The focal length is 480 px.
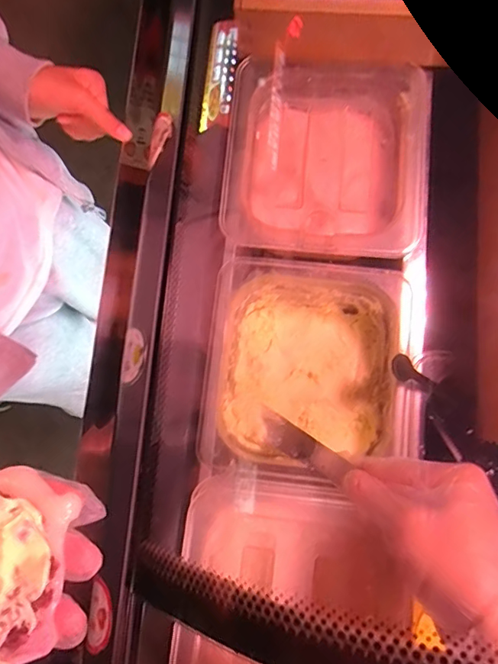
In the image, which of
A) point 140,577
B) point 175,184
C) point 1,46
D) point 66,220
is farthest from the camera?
point 66,220

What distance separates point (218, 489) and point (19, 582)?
0.471 ft

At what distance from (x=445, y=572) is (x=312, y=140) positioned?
332 mm

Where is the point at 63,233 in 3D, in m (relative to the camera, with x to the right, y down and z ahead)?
(-0.221, -0.117, 0.577)

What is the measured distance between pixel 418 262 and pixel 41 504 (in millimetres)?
317

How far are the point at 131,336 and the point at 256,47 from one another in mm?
261

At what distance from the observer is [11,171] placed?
1.492 ft

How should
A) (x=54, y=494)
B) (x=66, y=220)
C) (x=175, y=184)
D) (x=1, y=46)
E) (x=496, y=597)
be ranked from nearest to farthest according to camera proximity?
(x=496, y=597)
(x=54, y=494)
(x=175, y=184)
(x=1, y=46)
(x=66, y=220)

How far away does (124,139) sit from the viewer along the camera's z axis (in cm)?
45.9

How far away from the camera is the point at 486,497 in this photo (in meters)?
0.264

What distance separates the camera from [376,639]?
0.221 metres

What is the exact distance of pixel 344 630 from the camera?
0.747ft

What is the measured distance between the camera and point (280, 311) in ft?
1.498

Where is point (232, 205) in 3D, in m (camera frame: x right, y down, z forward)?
(-0.013, -0.103, 0.394)

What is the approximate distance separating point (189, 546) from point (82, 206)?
0.410 meters

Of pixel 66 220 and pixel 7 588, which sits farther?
pixel 66 220

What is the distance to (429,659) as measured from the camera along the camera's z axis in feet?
0.698

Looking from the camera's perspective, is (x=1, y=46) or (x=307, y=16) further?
(x=1, y=46)

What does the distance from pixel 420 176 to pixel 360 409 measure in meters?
0.197

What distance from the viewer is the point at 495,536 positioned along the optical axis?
0.825 ft

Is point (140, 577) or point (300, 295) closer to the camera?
point (140, 577)

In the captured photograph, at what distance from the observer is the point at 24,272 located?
477 millimetres

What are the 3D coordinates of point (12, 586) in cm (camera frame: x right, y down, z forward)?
(-12.4, 13.4, 25.4)
